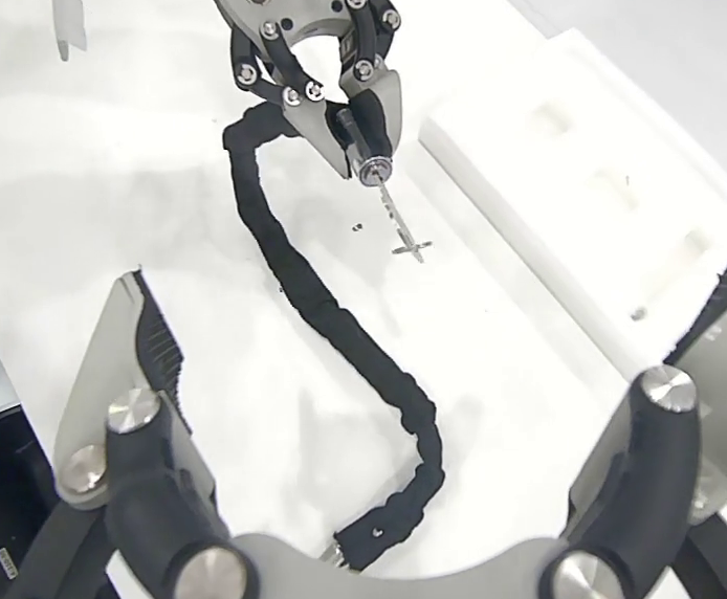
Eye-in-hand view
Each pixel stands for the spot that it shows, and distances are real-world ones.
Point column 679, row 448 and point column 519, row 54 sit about 525 millimetres from each other.
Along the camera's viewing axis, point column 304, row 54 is 497 millimetres out.
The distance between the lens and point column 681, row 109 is 1177 millimetres.
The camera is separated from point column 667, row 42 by 1236 millimetres.
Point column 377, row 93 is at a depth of 250 millimetres.
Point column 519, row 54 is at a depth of 498 millimetres.
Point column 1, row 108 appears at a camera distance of 470 millimetres.
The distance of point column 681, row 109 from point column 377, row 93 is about 1298 millimetres.
